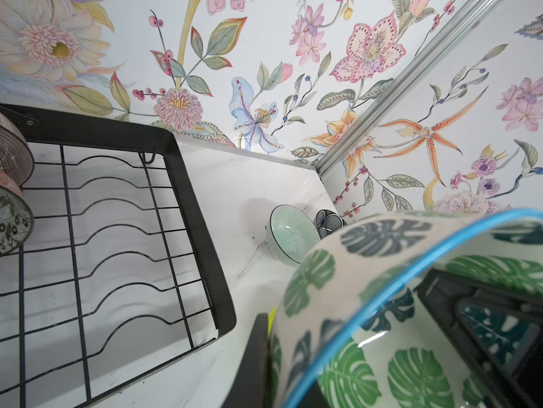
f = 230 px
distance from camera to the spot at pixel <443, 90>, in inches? Measured from the camera, the spot at pixel <443, 90> is 20.6 in away.
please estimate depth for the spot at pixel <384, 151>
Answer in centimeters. The spot at pixel <384, 151> appears at a camera distance of 62.5 cm.
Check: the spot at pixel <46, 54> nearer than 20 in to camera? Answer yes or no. Yes
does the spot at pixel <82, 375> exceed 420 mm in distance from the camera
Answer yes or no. No
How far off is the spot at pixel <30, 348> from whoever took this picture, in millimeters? The distance from the camera to the spot at pixel <30, 348> is 201 mm.
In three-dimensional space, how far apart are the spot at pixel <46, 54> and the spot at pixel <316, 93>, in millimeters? The spot at pixel <46, 54> and the spot at pixel <316, 93> sit about 484 mm from each other.
